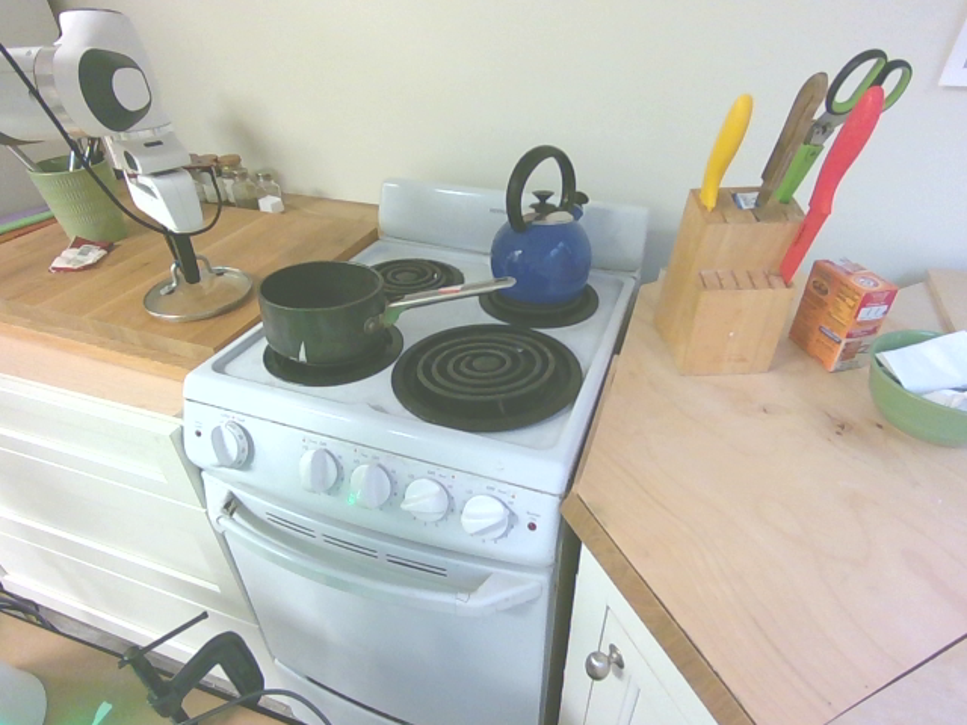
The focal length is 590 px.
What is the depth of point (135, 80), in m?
0.677
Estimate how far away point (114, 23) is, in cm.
68.2
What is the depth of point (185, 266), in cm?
84.8
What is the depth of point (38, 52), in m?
0.621
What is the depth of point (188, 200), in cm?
74.9
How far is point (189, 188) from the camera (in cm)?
74.7
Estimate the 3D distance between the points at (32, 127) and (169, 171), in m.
0.139
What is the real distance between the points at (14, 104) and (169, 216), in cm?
18.0
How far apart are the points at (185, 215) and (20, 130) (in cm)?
17.9
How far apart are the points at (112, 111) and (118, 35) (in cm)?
11.2
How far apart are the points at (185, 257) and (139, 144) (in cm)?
16.4
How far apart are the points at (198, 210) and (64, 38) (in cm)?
21.7
